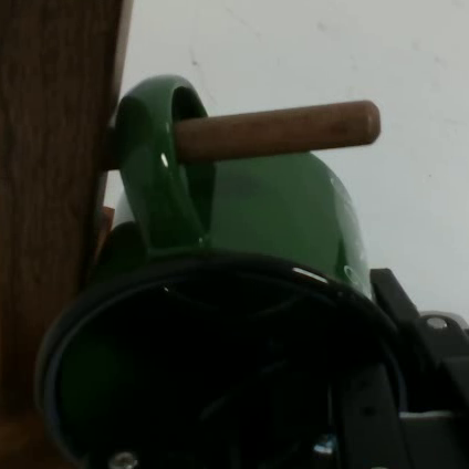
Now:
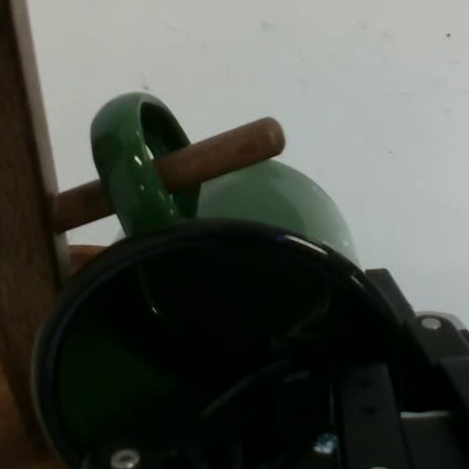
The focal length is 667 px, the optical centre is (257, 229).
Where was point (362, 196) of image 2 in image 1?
[394, 210]
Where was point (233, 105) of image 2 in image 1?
[279, 94]
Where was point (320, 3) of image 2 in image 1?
[377, 14]
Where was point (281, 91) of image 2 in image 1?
[328, 90]
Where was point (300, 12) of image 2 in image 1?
[357, 19]
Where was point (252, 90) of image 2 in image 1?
[300, 83]
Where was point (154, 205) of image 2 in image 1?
moved
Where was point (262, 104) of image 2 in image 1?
[308, 99]
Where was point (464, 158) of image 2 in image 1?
out of view
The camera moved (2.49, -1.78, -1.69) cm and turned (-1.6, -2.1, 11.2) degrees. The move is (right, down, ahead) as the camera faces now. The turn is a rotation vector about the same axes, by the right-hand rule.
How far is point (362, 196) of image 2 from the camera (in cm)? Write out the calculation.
In image 1: (394, 210)
Lens distortion: small
Without the rotation = (394, 210) rotated by (1.6, 2.1, -11.2) degrees = (412, 162)
Shift in x = 412 - 362 = 50 px
Pixels from centre = 412 - 257 = 155 px
Depth = (focal length * move right - pixels from centre * move ahead) / shift = (667 * 2.49 - 155 * (-1.69)) / 50 = (1660.83 - (-261.95)) / 50 = 1922.78 / 50 = 38.5 cm
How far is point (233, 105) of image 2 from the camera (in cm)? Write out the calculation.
In image 1: (279, 94)
Lens distortion: small
Without the rotation = (279, 94) rotated by (1.6, 2.1, -11.2) degrees = (275, 70)
Shift in x = 275 - 233 = 42 px
Pixels from centre = 275 - 257 = 18 px
Depth = (focal length * move right - pixels from centre * move ahead) / shift = (667 * 2.49 - 18 * (-1.69)) / 42 = (1660.83 - (-30.42)) / 42 = 1691.25 / 42 = 40.3 cm
